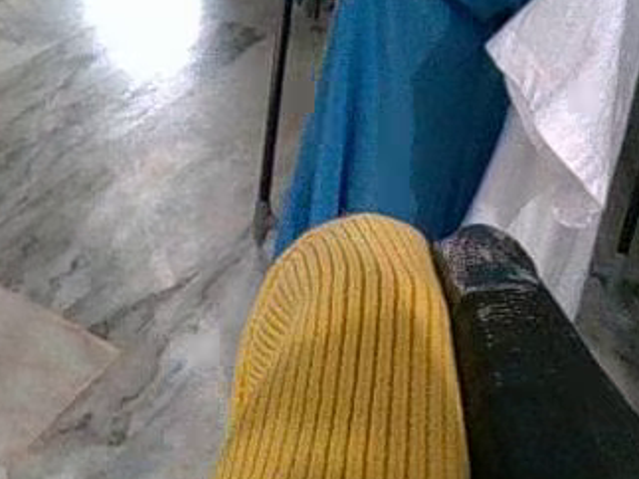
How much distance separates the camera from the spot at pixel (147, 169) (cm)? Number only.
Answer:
128.2
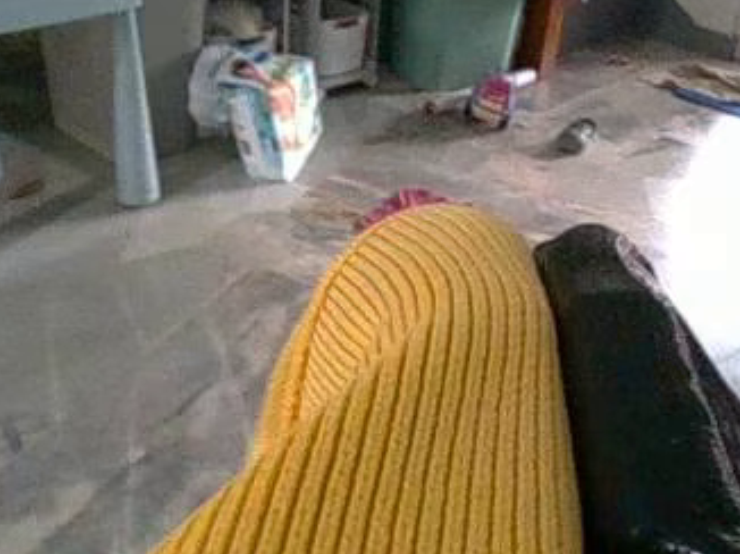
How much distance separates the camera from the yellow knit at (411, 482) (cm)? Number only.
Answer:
6.1
